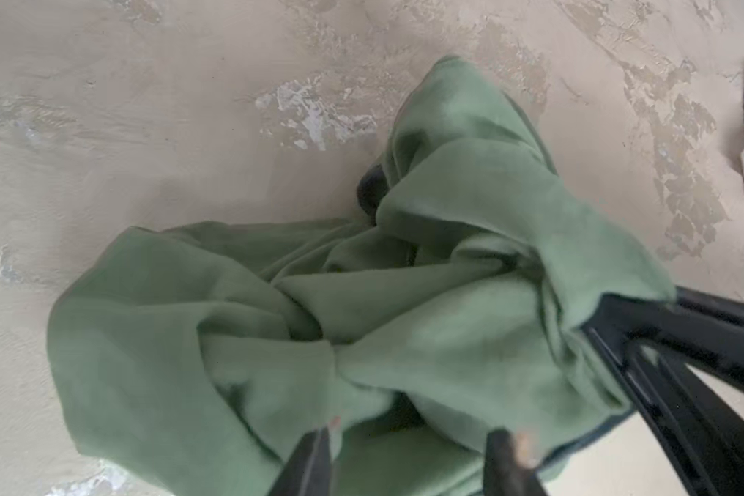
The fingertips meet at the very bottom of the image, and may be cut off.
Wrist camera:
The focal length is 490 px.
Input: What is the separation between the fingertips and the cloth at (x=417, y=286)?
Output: 65 mm
